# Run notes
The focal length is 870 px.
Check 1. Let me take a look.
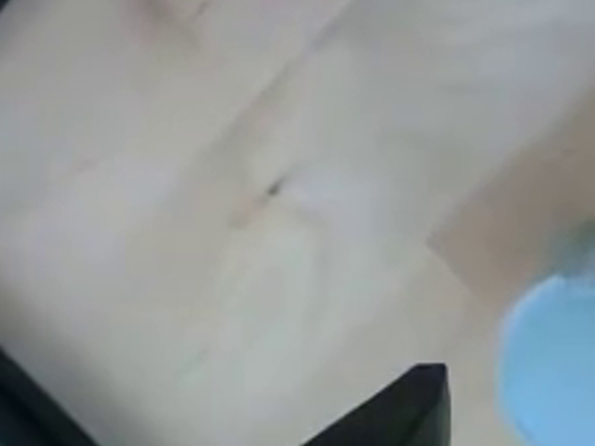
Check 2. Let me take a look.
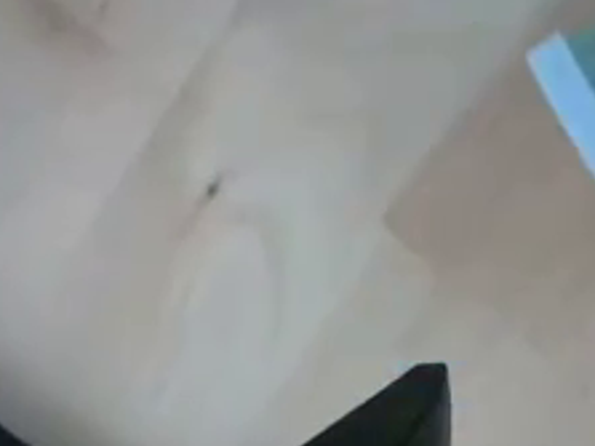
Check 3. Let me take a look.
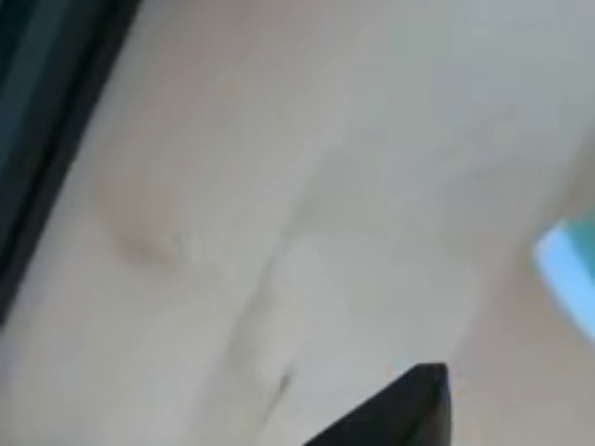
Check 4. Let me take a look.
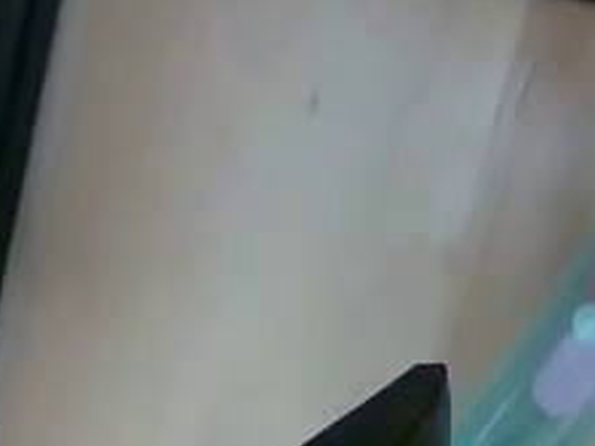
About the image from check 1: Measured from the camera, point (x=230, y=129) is 19 cm away.
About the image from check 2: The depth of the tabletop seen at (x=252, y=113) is 17 cm.
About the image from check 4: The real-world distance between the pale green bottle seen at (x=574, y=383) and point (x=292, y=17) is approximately 9 cm.
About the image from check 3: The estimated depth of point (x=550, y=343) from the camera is 17 cm.
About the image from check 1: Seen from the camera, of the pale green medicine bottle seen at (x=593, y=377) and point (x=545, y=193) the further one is point (x=545, y=193).
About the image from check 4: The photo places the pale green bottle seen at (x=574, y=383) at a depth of 15 cm.
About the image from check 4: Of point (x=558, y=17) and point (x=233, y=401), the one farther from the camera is point (x=233, y=401).
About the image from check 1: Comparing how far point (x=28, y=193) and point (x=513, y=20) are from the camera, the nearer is point (x=513, y=20).
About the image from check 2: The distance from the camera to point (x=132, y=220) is 18 cm.
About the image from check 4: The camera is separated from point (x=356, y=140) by 17 cm.
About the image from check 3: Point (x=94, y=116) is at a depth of 21 cm.
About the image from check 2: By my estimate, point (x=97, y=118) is 18 cm from the camera.
